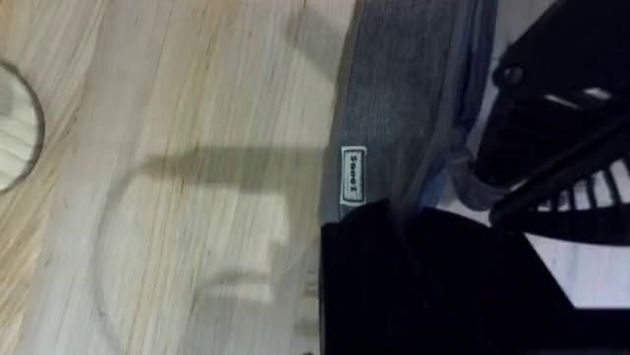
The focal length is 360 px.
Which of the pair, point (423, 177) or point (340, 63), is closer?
point (423, 177)

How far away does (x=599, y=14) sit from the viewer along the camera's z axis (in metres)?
0.095

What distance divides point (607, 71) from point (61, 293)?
0.313 m

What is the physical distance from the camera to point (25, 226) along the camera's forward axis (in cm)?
24.5

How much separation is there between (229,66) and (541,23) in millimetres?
205

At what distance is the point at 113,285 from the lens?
0.815ft

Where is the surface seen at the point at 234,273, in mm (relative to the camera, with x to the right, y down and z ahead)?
(-55, 66, 255)

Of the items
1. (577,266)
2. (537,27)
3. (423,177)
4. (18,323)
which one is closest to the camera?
(537,27)

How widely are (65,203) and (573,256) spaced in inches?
14.80

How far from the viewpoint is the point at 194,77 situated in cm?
25.8

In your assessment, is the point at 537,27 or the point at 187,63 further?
the point at 187,63

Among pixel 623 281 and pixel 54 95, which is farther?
pixel 623 281

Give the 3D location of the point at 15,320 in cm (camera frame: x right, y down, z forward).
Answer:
(-20.1, 9.4, 24.3)

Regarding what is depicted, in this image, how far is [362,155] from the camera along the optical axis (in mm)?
208

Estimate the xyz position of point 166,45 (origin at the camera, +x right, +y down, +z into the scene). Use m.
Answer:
(-0.104, -0.097, 0.258)

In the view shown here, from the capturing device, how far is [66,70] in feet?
0.825

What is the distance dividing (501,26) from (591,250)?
188 mm

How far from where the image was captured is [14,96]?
24.0cm

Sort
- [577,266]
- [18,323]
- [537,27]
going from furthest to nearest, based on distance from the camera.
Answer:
[577,266], [18,323], [537,27]

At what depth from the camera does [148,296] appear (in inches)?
9.85

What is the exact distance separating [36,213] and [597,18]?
31.2 centimetres

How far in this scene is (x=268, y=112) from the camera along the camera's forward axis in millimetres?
262

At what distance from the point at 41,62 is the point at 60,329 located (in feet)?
0.606
